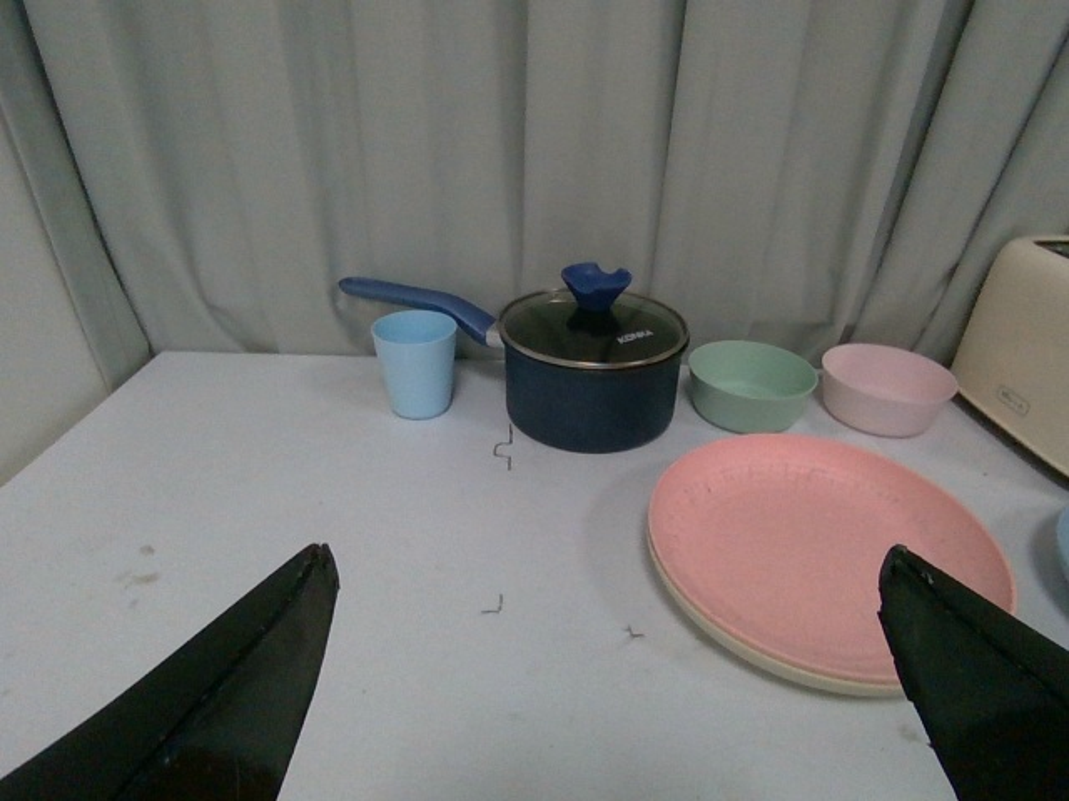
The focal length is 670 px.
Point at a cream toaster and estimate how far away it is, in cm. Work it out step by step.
Location: (1011, 362)
Opposite edges: (1010, 242), (1010, 434)
Apparent size = 434 − 242 = 192 px
Real size ≈ 17.8 cm
Depth = focal length × real size / apparent size = 670 × 17.8 / 192 = 62.1 cm
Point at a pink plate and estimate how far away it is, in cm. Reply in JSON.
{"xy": [774, 526], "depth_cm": 48.8}
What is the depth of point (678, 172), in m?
0.59
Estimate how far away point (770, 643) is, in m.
0.40
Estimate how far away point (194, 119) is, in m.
0.58
